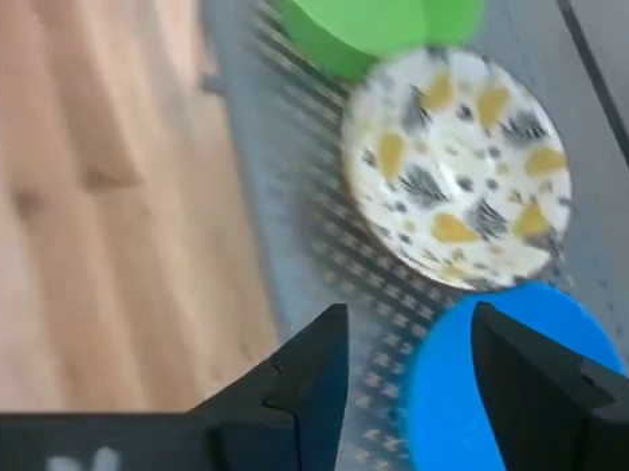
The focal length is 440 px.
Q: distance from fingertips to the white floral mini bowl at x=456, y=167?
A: roughly 14.9 cm
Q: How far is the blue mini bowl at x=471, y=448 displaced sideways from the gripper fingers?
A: right: 3.7 cm
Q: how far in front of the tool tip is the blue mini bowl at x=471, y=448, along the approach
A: roughly 6.1 cm
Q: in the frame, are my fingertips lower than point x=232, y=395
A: no
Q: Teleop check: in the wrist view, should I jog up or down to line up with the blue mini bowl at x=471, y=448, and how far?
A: down: 10.6 cm
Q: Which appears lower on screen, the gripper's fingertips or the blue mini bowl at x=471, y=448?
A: the blue mini bowl at x=471, y=448
